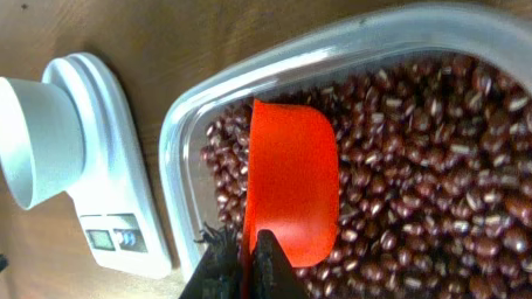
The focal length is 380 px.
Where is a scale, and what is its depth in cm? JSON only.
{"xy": [108, 189], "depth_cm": 35.0}
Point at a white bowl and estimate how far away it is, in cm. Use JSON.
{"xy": [35, 115], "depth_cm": 30.5}
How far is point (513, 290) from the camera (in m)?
0.112
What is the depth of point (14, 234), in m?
0.805
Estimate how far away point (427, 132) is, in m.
0.120
